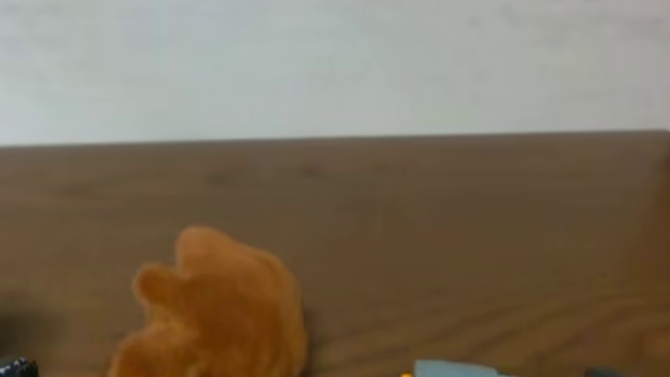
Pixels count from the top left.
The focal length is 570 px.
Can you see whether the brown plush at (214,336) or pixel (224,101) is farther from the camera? Pixel (224,101)
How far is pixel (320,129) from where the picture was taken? 0.633 m
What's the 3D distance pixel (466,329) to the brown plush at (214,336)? 0.185 m
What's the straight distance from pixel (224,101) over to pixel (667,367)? 0.450 m
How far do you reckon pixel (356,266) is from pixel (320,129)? 0.241 m
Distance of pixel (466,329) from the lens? 0.374 m
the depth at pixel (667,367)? 0.354 m
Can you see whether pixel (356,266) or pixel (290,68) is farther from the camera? Pixel (290,68)
